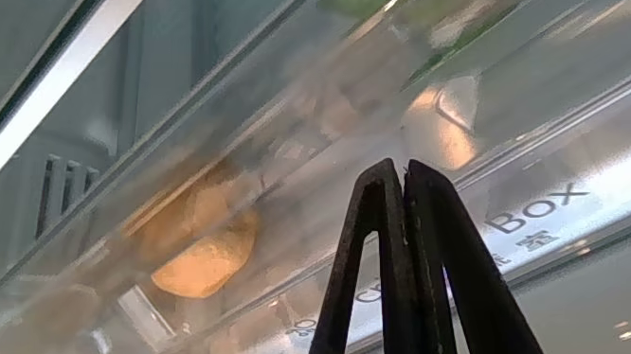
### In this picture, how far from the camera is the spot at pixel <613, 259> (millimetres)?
269 millimetres.

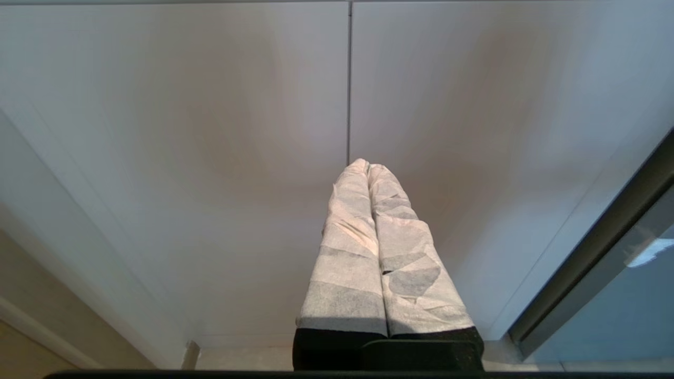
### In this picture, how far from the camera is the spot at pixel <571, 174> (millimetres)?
601 millimetres.

